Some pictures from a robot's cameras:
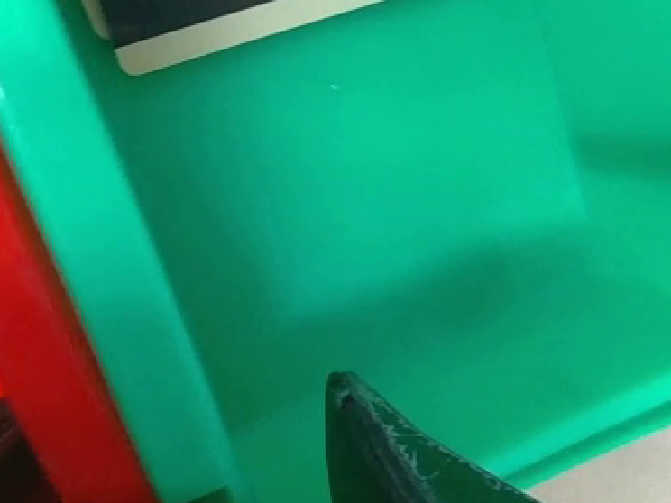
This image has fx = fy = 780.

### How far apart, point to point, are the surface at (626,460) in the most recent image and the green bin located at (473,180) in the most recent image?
8.8 cm.

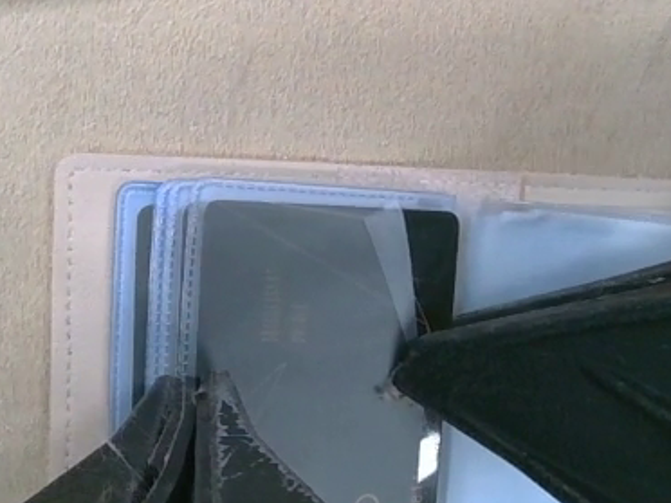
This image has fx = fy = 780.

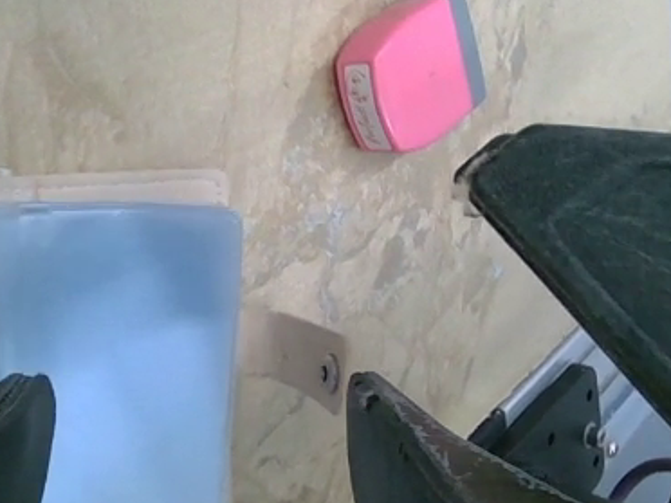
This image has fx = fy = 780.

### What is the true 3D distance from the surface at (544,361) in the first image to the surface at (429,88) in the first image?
6.6 cm.

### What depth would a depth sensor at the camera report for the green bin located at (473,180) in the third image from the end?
18.8 cm.

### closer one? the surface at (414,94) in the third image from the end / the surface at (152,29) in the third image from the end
The surface at (152,29) in the third image from the end.

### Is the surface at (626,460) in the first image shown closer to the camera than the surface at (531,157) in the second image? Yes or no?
No.

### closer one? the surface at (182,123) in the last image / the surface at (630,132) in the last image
The surface at (630,132) in the last image.

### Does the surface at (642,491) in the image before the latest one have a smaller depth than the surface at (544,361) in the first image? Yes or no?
Yes.

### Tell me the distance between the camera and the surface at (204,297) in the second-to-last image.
15.6 cm.

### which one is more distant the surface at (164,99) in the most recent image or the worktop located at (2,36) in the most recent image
The surface at (164,99) in the most recent image.

